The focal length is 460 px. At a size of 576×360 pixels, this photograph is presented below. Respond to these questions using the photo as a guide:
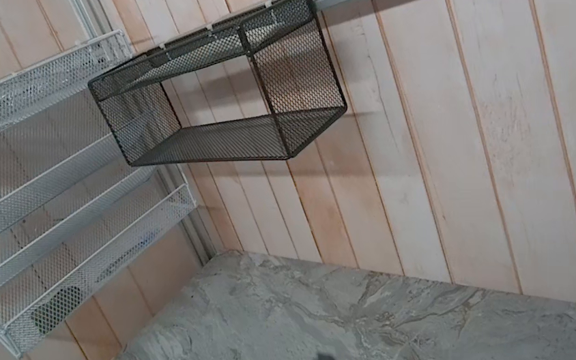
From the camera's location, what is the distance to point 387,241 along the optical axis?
65.0 centimetres

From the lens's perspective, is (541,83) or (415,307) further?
(415,307)

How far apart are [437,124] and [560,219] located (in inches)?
5.79

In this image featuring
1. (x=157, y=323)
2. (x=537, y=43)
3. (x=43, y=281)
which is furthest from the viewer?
(x=157, y=323)

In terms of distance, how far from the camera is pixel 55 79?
63.4 centimetres

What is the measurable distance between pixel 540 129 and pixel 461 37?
0.364ft

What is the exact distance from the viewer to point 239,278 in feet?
2.664

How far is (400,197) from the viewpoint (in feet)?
1.962

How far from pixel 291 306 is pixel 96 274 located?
0.941ft

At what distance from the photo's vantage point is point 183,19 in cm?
66.1

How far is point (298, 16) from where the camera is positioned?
456 mm

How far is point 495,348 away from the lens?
0.510 metres

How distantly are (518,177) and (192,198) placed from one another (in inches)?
19.46

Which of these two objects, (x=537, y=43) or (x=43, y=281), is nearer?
(x=537, y=43)

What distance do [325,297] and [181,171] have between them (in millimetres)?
300

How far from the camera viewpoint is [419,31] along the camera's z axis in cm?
47.1

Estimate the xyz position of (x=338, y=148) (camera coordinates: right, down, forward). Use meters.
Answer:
(0.065, -0.043, 0.619)

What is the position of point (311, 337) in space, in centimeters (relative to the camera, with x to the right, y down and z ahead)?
(2.7, 18.7, 62.4)

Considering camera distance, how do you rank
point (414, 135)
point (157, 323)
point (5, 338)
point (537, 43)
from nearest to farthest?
point (537, 43), point (414, 135), point (5, 338), point (157, 323)

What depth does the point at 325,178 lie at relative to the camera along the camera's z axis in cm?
65.9

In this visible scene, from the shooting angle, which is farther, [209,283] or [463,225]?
[209,283]

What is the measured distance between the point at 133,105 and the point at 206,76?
4.65 inches

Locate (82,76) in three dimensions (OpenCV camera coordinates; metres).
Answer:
(-0.322, -0.152, 0.681)
